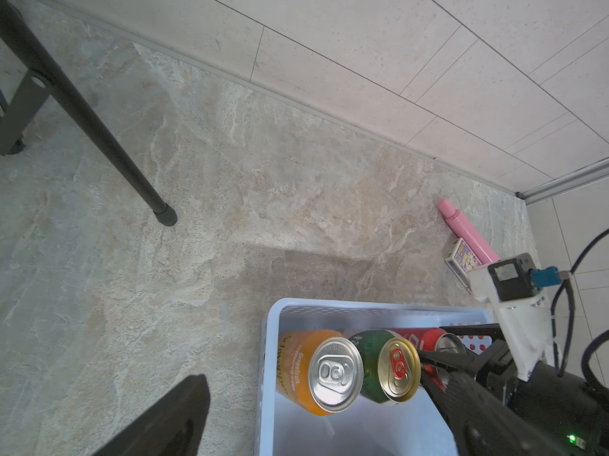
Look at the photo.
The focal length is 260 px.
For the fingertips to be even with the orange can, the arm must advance 0.082 metres.
